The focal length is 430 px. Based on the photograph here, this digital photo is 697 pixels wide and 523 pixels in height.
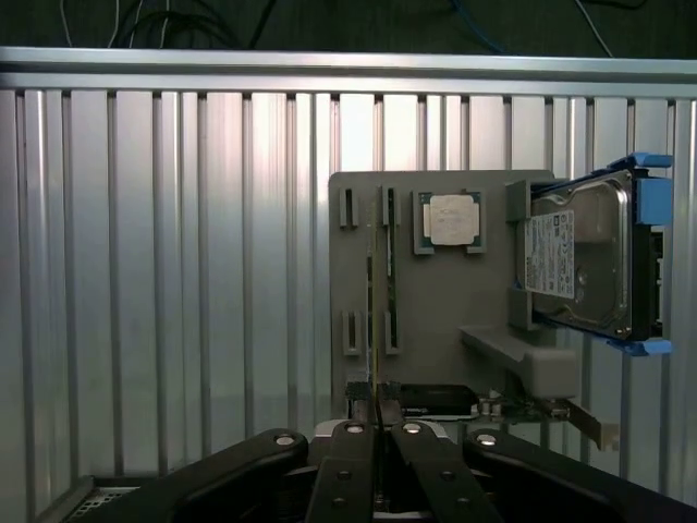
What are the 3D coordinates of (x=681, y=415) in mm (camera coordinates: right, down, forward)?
(324, 144, 411)

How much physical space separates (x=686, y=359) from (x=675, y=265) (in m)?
0.091

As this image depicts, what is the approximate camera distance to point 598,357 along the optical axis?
0.406 meters

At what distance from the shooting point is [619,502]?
7.6 cm

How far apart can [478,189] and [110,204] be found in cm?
32.8

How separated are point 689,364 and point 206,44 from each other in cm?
131.5

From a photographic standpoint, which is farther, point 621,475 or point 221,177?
point 621,475

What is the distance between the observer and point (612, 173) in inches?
10.16

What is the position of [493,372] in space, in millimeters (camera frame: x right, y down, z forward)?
(134, 96, 391)

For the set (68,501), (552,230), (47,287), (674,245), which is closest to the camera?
(552,230)

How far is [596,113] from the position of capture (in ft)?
1.306

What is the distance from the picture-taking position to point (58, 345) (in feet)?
1.250

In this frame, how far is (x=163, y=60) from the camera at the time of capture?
378 millimetres

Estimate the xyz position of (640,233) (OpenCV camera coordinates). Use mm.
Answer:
(169, -19, 244)

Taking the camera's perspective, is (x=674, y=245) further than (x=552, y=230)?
Yes

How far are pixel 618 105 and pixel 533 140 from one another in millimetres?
90

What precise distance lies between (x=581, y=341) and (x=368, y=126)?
0.933 ft

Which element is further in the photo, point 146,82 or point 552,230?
point 146,82

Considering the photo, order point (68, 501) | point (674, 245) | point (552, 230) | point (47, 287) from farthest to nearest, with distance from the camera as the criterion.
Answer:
1. point (674, 245)
2. point (47, 287)
3. point (68, 501)
4. point (552, 230)

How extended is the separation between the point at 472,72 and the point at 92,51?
0.342 meters

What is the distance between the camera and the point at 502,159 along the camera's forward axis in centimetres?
39.4

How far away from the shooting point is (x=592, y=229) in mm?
272

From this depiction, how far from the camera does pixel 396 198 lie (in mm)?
361
